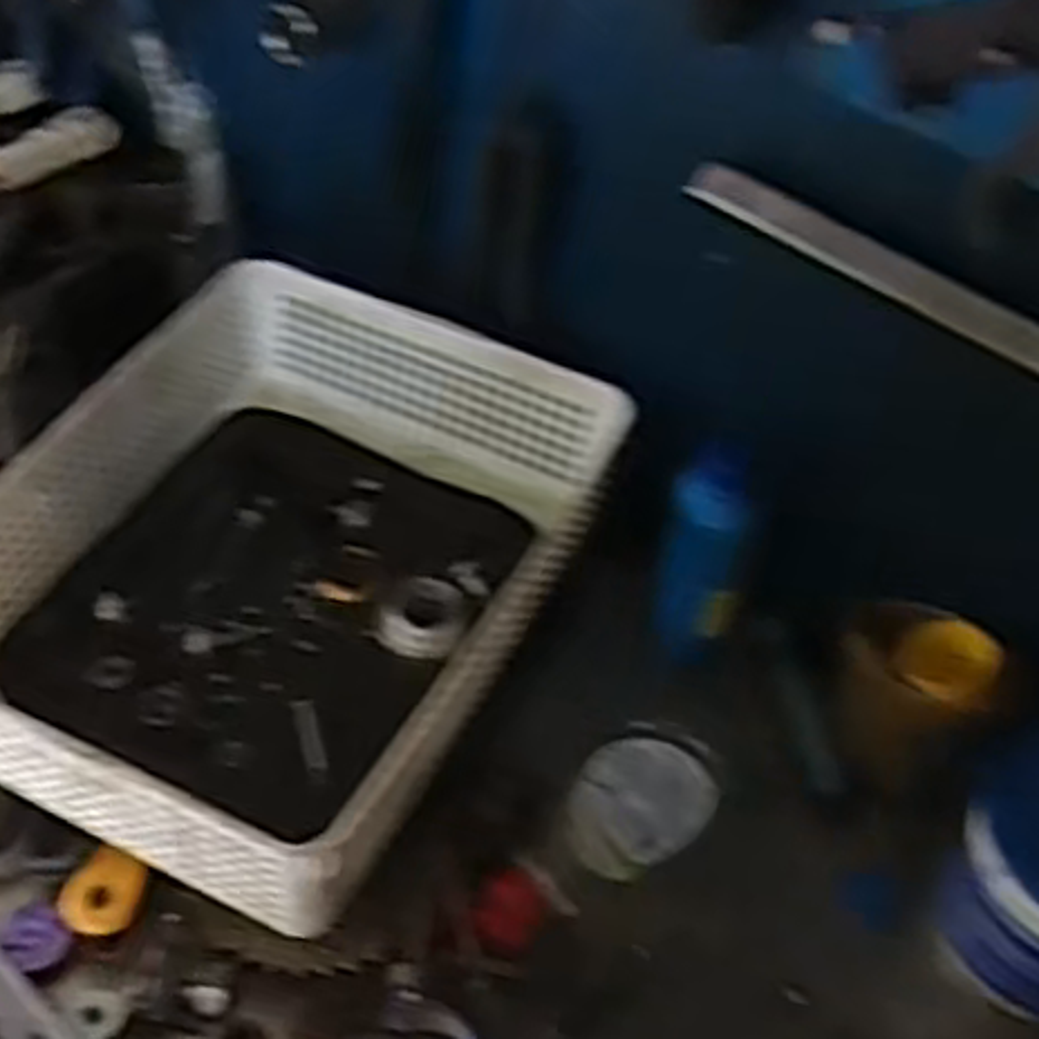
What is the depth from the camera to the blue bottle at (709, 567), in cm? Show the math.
Edge pixels: (724, 450), (682, 661)
Actual size across the line of sight ≈ 11.2 cm
Size in pixels = √((724 - 682)² + (661 - 450)²) = 215 px
Focal length ≈ 1380 px
Distance from the camera = focal length · actual size / size in pixels = 1380 · 11.2 / 215 = 71.9 cm
